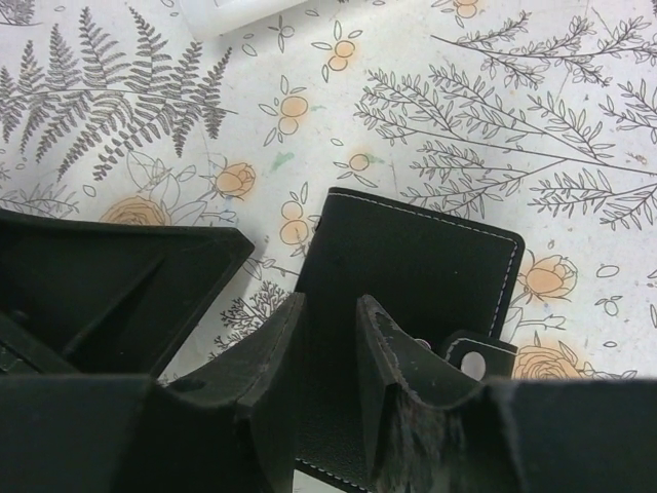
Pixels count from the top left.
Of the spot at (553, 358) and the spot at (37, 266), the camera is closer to the spot at (37, 266).
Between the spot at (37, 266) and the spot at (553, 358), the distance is 17.6 cm.
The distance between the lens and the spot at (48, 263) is 13.1 cm.
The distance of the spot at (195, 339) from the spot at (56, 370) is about 8.1 cm.
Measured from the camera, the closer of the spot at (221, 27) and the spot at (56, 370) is the spot at (56, 370).
